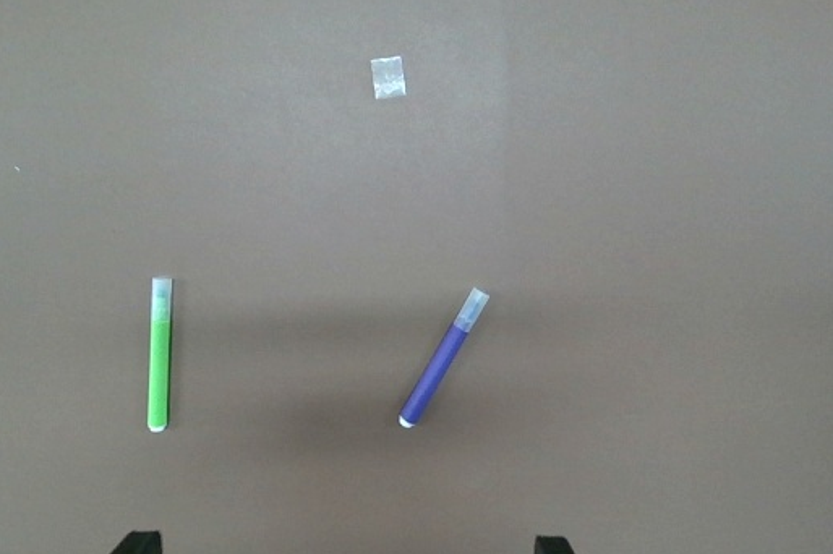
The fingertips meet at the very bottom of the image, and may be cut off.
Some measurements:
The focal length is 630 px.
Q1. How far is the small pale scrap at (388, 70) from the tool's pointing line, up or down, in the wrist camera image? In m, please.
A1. Up: 0.221 metres.

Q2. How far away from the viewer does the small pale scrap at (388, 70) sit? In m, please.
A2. ~0.487 metres.

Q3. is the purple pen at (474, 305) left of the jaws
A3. No.

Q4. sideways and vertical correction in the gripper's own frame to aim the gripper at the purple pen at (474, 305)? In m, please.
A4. Right: 0.079 metres, then up: 0.036 metres.

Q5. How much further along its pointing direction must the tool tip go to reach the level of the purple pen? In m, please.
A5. ~0.363 metres.

